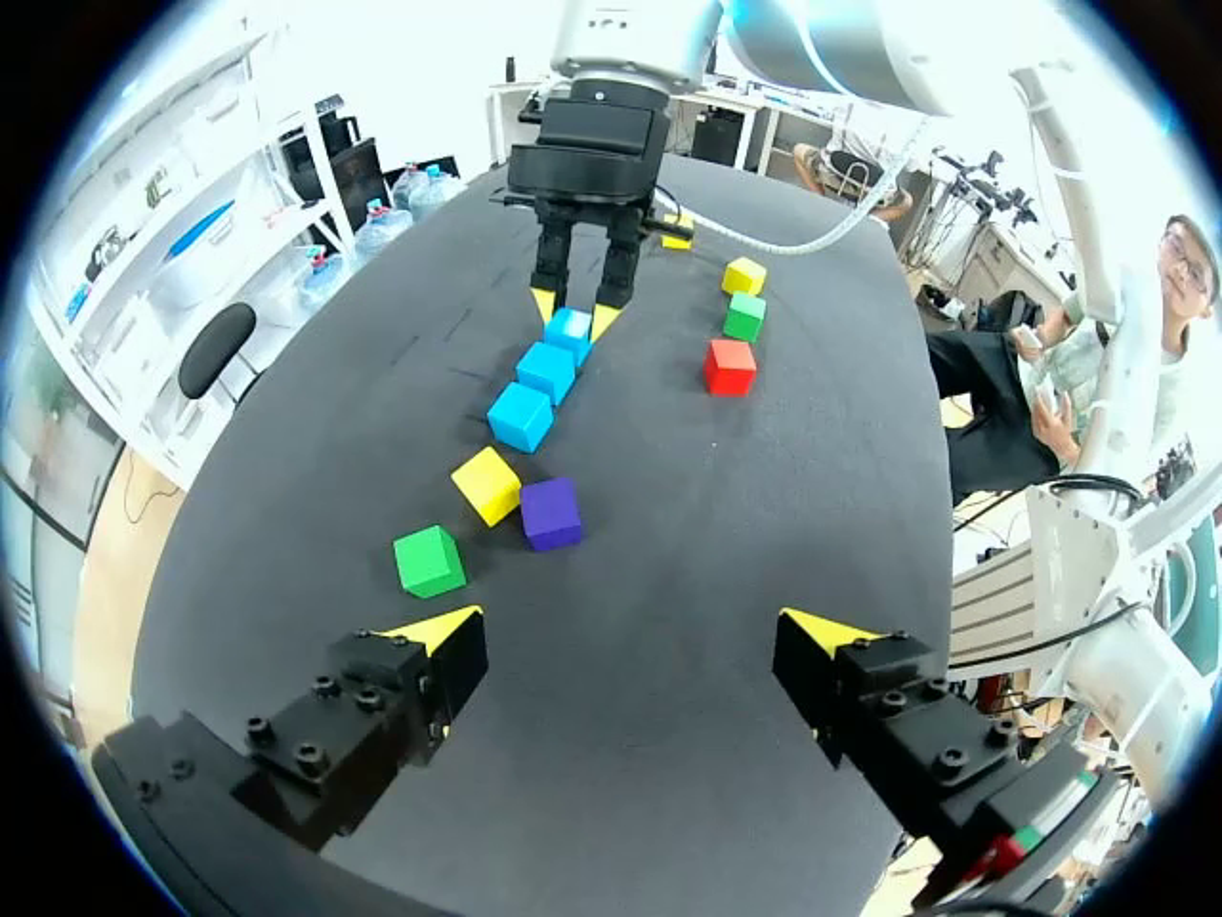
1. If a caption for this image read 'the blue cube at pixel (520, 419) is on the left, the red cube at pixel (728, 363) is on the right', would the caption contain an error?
no
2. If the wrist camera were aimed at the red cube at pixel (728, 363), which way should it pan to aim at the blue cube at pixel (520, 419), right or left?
left
